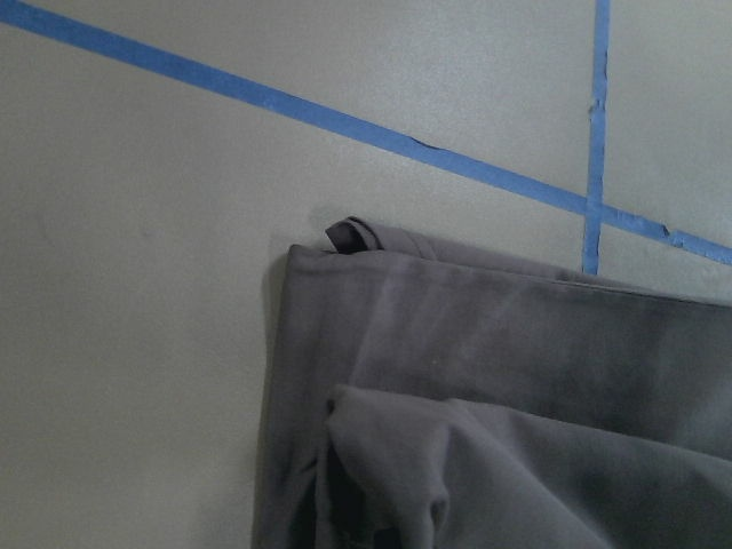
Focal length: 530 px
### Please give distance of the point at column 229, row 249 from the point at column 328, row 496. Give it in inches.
I'd say 3.7 inches.

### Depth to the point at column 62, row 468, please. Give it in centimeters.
Roughly 16.9 centimeters.

